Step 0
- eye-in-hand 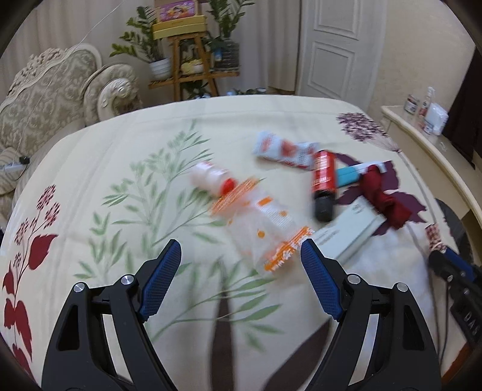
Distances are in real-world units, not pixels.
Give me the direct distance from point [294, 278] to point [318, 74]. around 196.2 centimeters
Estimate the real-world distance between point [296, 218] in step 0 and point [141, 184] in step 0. around 16.1 centimeters
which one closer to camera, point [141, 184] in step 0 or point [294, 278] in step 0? point [294, 278] in step 0
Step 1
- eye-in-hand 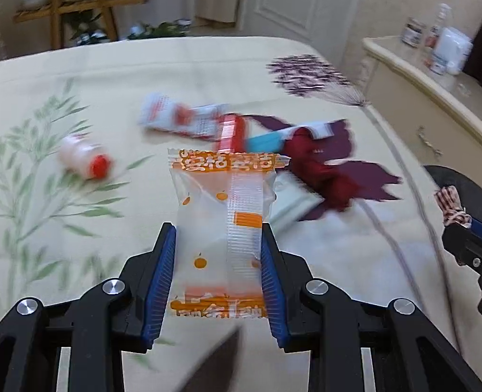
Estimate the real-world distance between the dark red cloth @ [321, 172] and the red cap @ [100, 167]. around 15.4 centimeters
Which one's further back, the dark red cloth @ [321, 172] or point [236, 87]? point [236, 87]
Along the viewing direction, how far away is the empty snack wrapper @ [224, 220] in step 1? around 12.4 centimeters
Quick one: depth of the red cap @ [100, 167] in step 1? around 18.2 centimeters
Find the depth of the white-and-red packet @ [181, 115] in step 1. around 22.1 centimeters
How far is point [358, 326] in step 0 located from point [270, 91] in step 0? around 219.5 centimeters
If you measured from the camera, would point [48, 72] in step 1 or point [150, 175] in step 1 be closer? point [150, 175] in step 1
